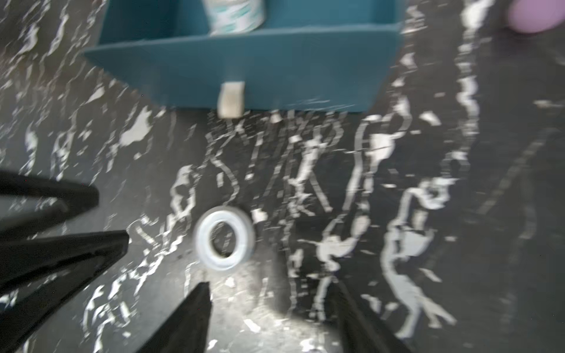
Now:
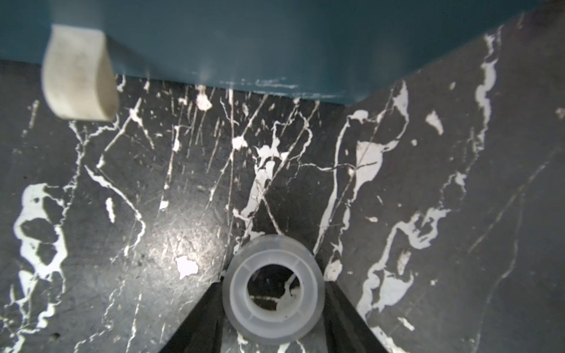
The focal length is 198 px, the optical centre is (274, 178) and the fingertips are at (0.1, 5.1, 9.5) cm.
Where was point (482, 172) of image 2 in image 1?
[480, 150]
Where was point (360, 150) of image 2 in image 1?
[373, 139]
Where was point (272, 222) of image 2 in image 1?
[317, 187]
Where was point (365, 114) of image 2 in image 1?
[377, 117]
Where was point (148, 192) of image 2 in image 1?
[242, 168]
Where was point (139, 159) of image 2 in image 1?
[239, 150]
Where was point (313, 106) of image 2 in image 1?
[343, 115]
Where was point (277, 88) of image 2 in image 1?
[316, 104]
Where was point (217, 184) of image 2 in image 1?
[279, 164]
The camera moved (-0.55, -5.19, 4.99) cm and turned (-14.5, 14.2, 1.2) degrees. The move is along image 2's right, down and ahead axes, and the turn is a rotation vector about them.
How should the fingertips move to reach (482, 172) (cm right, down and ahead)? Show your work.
Same point in image 1: (480, 150)
Lens distortion: small
Corrected for the turn = (480, 150) rotated by (14.5, -14.2, -1.2) degrees = (405, 103)
Disparity in x = 405 - 482 = -77 px
Pixels from centre = 405 - 274 = 131 px
Depth = (focal length * move right - pixels from centre * move ahead) / disparity = (198 * (-0.55) - 131 * 4.99) / (-77) = (-108.9 - 653.69) / (-77) = -762.59 / (-77) = 9.9 cm
Right of the camera = (x - centre x) * depth / focal length = (482 - 274) * 9.9 / 198 = 10.4 cm
Down from the camera = (y - centre y) * depth / focal length = (172 - 178) * 9.9 / 198 = -0.3 cm
From the fingertips = (right, down, depth) - fingertips = (10.4, -0.3, 9.9) - (0.1, 5.1, 9.5) = (10.3, -5.4, 0.4) cm
Between the fingers? no
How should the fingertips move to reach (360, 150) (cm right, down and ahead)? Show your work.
Same point in image 1: (373, 139)
Lens distortion: small
Corrected for the turn = (373, 139) rotated by (14.5, -14.2, -1.2) degrees = (321, 87)
Disparity in y = 87 - 150 = -63 px
Pixels from centre = 87 - 178 = -91 px
Depth = (focal length * move down - pixels from centre * move ahead) / disparity = (198 * (-5.19) - (-91) * 4.99) / (-63) = (-1027.62 - (-454.09)) / (-63) = -573.53 / (-63) = 9.1 cm
Right of the camera = (x - centre x) * depth / focal length = (360 - 274) * 9.1 / 198 = 4.0 cm
Down from the camera = (y - centre y) * depth / focal length = (150 - 178) * 9.1 / 198 = -1.3 cm
From the fingertips = (right, down, depth) - fingertips = (4.0, -1.3, 9.1) - (0.1, 5.1, 9.5) = (3.9, -6.4, -0.4) cm
Between the fingers? no
